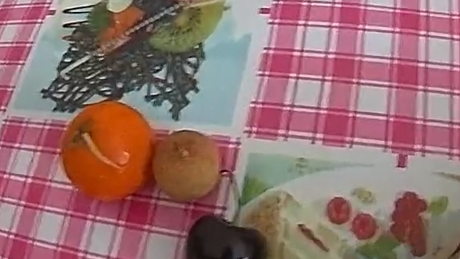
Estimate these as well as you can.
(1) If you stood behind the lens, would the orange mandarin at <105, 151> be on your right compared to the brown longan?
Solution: no
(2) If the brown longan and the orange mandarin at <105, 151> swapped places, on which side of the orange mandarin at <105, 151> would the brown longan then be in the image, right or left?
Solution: left
